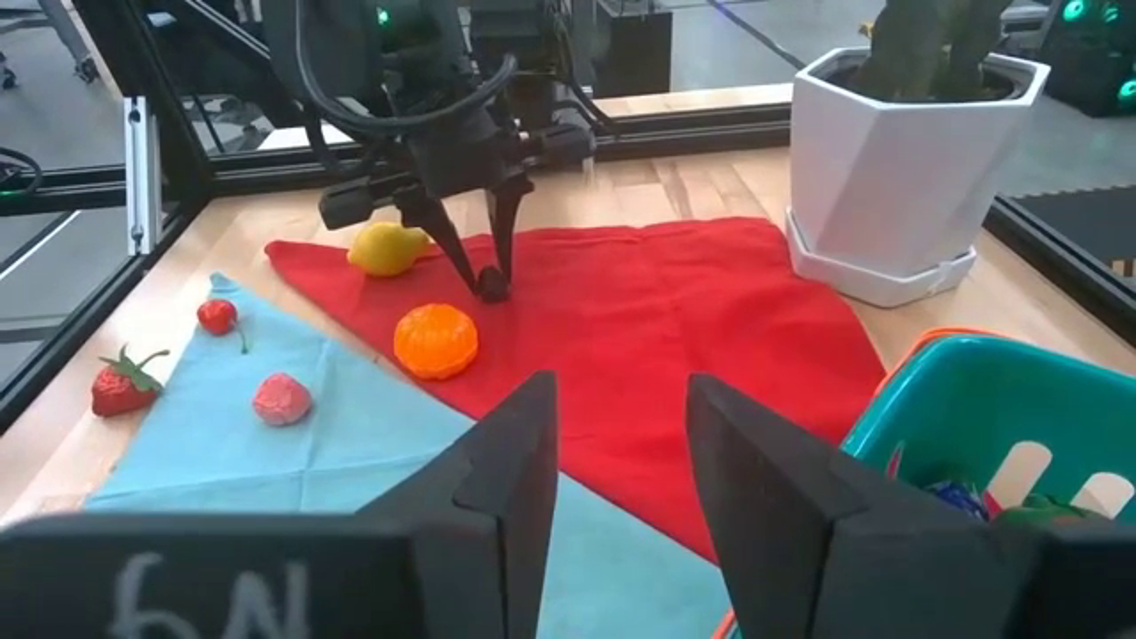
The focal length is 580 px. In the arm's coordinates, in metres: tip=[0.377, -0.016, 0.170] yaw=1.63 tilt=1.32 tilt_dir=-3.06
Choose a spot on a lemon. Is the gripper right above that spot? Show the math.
Lemon: at (387, 251)
Going straight down, the gripper lands: below the image
Gap right in the image ≈ -0.159 m
Gap up in the image ≈ 0.316 m
Image right, in the arm's axes = (cos(yaw), sin(yaw)) = (cos(1.63), sin(1.63)) = (-0.059, 0.998)
Image up, in the arm's axes = (-sin(yaw), cos(yaw)) = (-0.998, -0.059)
Move = gap right × image right + gap up × image up = -0.159 × (-0.059, 0.998) + 0.316 × (-0.998, -0.059) = (-0.306, -0.177) m
New position = tip + move = (0.377, -0.016) + (-0.306, -0.177) = (0.071, -0.193) m
Distance to move = √((-0.306)² + (-0.177)²) = 0.354 m
Lined up (within 0.02 m)? 0.354 ≥ 0.02, so no
